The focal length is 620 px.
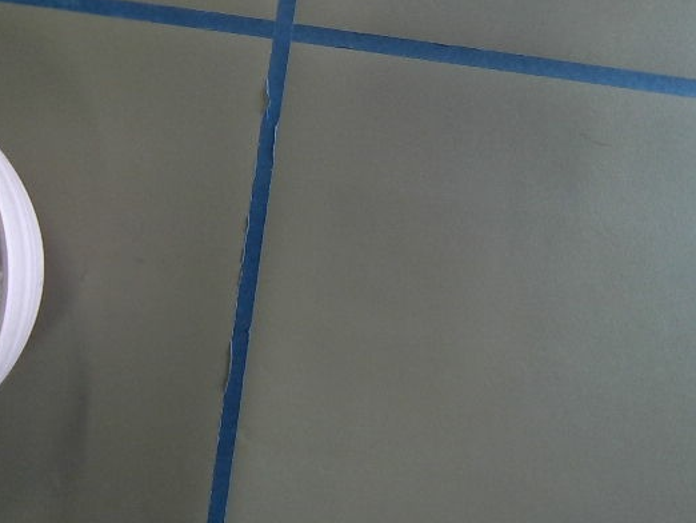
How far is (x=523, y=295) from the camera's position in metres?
0.351

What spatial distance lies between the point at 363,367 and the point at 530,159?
152mm

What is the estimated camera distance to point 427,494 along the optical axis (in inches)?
13.92

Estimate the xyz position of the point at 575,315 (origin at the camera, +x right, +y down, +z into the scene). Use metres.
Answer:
(0.130, 0.031, 0.351)

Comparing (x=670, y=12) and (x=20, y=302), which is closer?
(x=20, y=302)

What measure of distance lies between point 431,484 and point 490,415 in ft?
0.172

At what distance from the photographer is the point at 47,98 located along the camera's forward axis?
35.1 cm

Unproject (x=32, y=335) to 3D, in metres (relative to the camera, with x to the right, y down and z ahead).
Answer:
(-0.180, 0.042, 0.354)

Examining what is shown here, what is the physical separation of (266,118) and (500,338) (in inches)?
7.21

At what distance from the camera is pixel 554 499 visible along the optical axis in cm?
35.3

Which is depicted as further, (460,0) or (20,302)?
(460,0)

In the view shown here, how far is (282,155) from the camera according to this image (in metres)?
0.350

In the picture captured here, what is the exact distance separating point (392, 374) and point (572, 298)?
0.112 metres

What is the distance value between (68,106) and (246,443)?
21.6 cm

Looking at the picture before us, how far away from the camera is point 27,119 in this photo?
35.1 cm

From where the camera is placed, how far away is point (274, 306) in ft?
1.156

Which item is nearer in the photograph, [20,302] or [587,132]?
[20,302]

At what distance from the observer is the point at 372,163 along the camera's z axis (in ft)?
1.148

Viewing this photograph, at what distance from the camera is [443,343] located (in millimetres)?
352

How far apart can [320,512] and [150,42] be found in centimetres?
28.5

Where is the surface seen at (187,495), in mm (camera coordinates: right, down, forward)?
(-92, 135, 355)
